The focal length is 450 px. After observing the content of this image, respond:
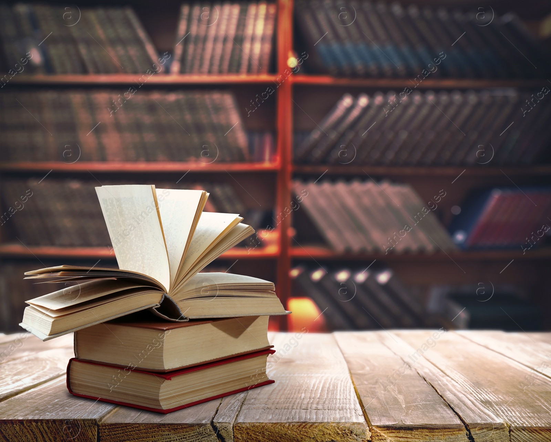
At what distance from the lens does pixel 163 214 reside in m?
0.63

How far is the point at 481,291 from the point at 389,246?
743mm

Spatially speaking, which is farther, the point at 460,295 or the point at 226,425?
the point at 460,295

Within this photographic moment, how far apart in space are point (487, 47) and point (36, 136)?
7.22ft

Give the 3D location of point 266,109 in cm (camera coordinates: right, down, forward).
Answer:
(-5, -60, 240)

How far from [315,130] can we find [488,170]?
2.91ft

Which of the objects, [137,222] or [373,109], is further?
[373,109]

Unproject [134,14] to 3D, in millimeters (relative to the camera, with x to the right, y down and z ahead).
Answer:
(-679, -990, 2143)

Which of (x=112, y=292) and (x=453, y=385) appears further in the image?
(x=453, y=385)

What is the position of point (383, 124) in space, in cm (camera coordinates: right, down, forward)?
(51, -46, 211)

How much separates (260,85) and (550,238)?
5.56 feet

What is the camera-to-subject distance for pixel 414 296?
2502 millimetres

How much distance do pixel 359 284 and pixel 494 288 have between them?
900 mm

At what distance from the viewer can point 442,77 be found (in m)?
2.16

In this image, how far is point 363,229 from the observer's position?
2117 mm

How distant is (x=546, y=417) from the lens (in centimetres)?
50

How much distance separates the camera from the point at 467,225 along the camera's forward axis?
2.23 meters

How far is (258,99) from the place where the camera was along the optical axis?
7.86 feet

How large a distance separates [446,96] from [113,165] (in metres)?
1.62

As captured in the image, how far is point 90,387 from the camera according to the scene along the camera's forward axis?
0.55 meters

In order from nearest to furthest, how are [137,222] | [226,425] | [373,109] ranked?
[226,425] → [137,222] → [373,109]

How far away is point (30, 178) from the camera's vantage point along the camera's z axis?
2289 millimetres

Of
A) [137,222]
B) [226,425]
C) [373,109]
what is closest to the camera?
[226,425]
